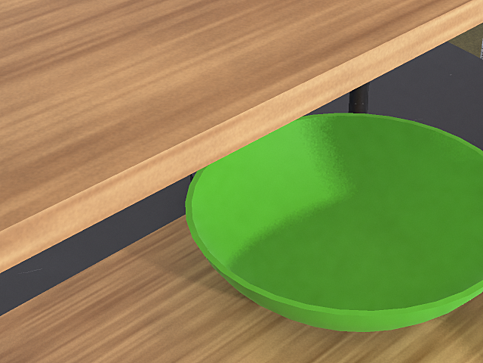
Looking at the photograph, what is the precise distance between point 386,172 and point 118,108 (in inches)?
11.81

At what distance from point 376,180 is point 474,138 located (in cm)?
46.3

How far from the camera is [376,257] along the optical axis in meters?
0.426

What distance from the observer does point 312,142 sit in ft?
1.528

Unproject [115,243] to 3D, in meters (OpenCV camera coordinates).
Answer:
(-0.113, 0.056, 0.766)

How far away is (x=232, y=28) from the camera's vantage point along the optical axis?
21.0cm

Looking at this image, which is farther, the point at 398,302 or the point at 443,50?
the point at 443,50

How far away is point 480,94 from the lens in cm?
96.4

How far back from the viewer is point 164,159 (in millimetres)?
167

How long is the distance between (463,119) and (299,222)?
52.2cm

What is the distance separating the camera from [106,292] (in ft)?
1.369

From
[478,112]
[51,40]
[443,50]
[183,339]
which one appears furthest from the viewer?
[443,50]

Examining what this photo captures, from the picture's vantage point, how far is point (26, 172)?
16.1 cm

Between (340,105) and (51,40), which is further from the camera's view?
(340,105)

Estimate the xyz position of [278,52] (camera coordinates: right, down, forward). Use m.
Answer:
(0.009, -0.030, 0.199)

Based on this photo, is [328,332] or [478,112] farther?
[478,112]

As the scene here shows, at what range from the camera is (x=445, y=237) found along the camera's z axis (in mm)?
429

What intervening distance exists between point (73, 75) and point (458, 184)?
0.945 feet

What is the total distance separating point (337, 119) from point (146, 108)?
11.64 inches

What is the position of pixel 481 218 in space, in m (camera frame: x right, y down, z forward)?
(0.117, 0.018, 0.418)

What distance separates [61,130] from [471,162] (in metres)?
0.302

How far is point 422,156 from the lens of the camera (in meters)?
0.454

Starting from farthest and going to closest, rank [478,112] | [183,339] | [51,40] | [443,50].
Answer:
[443,50] → [478,112] → [183,339] → [51,40]
